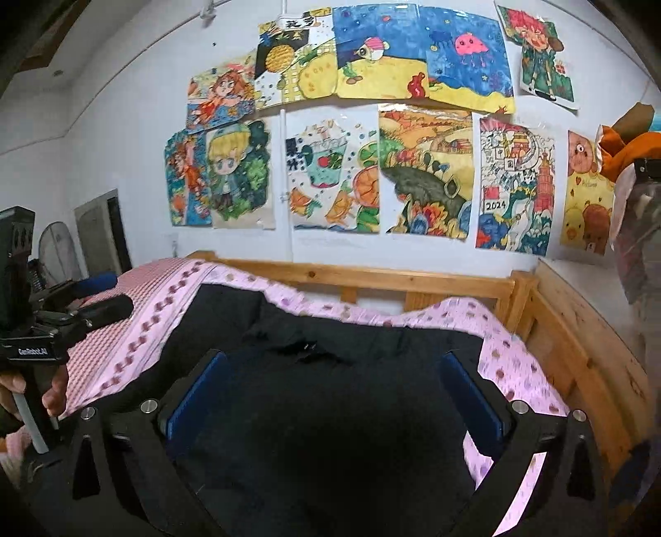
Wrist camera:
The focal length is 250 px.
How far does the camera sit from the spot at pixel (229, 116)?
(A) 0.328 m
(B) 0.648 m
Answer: B
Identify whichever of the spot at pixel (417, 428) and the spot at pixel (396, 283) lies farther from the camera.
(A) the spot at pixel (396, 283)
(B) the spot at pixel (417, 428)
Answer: A
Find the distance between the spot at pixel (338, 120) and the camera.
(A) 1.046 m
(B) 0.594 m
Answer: B
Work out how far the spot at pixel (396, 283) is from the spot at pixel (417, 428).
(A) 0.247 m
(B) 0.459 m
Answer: B
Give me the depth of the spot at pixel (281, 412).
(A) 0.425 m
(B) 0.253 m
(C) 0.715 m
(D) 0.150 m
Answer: B
